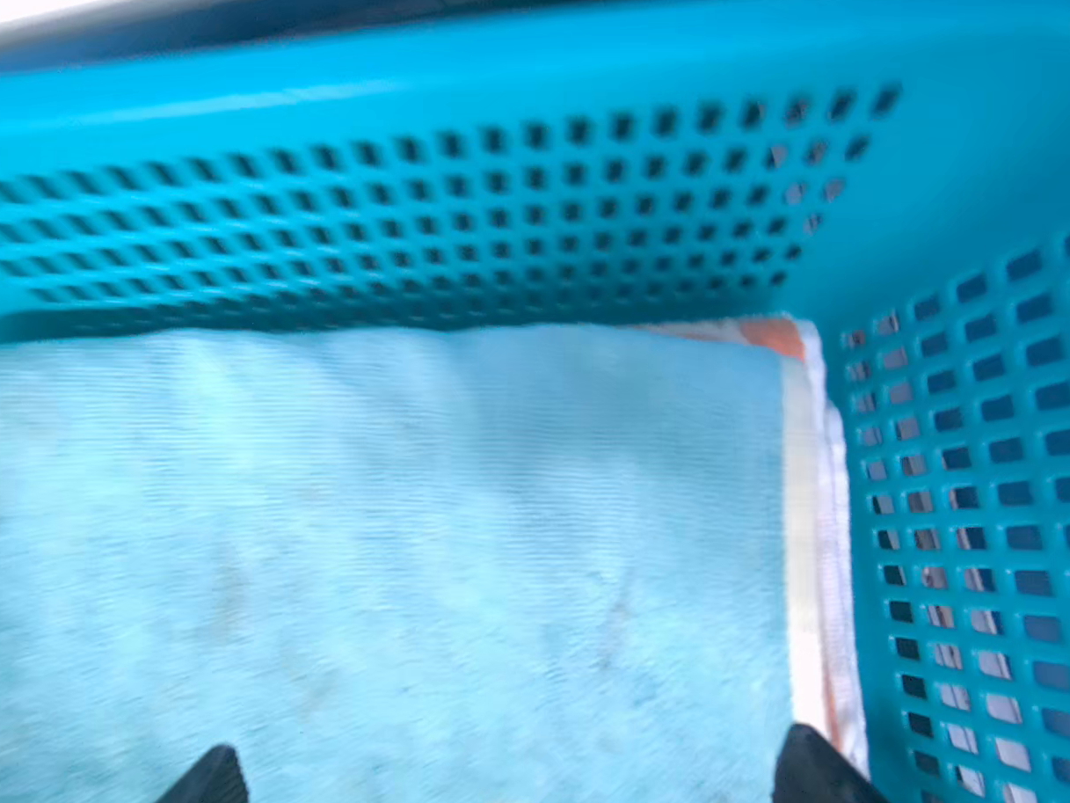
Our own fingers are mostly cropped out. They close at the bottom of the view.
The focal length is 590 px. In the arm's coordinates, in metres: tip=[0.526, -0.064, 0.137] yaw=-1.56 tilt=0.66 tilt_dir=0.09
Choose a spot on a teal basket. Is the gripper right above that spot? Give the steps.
Teal basket: at (939, 160)
Where the gripper would land: (493, 691)
Error right in the picture ≈ 0.114 m
Error up in the picture ≈ 0.126 m
Picture right, in the arm's axes = (cos(yaw), sin(yaw)) = (cos(-1.56), sin(-1.56)) = (0.011, -1.000)
Picture up, in the arm's axes = (-sin(yaw), cos(yaw)) = (1.000, 0.011)
Move = error right × picture right + error up × picture up = 0.114 × (0.011, -1.000) + 0.126 × (1.000, 0.011) = (0.127, -0.113) m
Target = tip + move = (0.526, -0.064) + (0.127, -0.113) = (0.653, -0.177) m
Distance to move = √(0.127² + (-0.113)²) = 0.170 m
Lined up (within 0.02 m)? 0.170 ≥ 0.02, so no
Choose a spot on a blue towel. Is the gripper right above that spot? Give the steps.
Blue towel: at (405, 559)
Where the gripper would land: (493, 691)
Error right in the picture ≈ -0.025 m
Error up in the picture ≈ 0.033 m
Picture right, in the arm's axes = (cos(yaw), sin(yaw)) = (cos(-1.56), sin(-1.56)) = (0.011, -1.000)
Picture up, in the arm's axes = (-sin(yaw), cos(yaw)) = (1.000, 0.011)
Move = error right × picture right + error up × picture up = -0.025 × (0.011, -1.000) + 0.033 × (1.000, 0.011) = (0.033, 0.025) m
Target = tip + move = (0.526, -0.064) + (0.033, 0.025) = (0.559, -0.039) m
Distance to move = √(0.033² + 0.025²) = 0.041 m
Lined up (within 0.02 m)? 0.041 ≥ 0.02, so no
